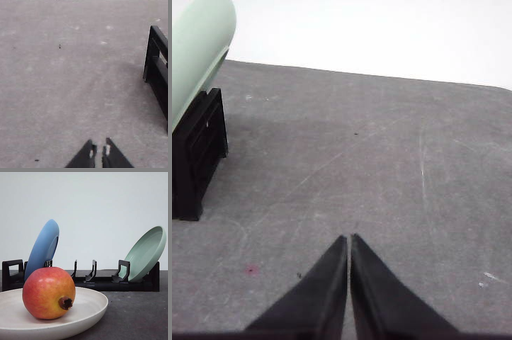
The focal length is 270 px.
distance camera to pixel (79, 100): 338 millimetres.
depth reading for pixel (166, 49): 290 millimetres.
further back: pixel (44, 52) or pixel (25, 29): Pixel (25, 29).
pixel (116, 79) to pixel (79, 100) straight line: 70 millimetres.
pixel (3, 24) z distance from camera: 552 millimetres.
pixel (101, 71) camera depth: 395 millimetres.
